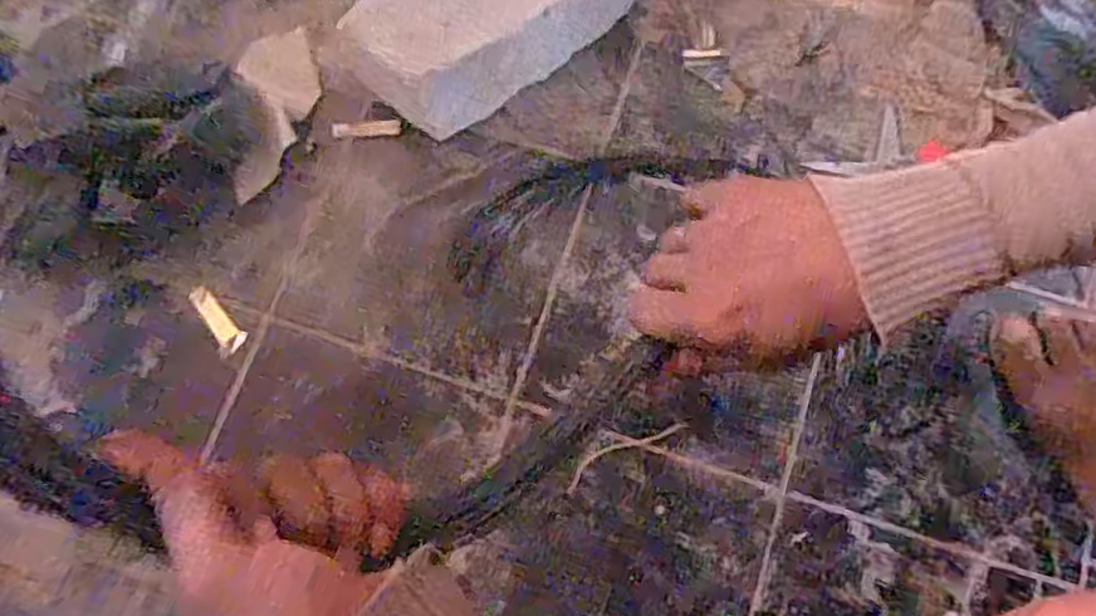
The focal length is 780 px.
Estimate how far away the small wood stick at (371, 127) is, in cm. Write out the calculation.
Edge pixels: (331, 131), (402, 127)
Actual size ≈ 5.8 cm
Size in the image = √((402 − 331)² + (131 − 127)²) = 71 px
Depth = focal length × actual size ÷ size in the image = 780 × 5.8 ÷ 71 = 63.7 cm
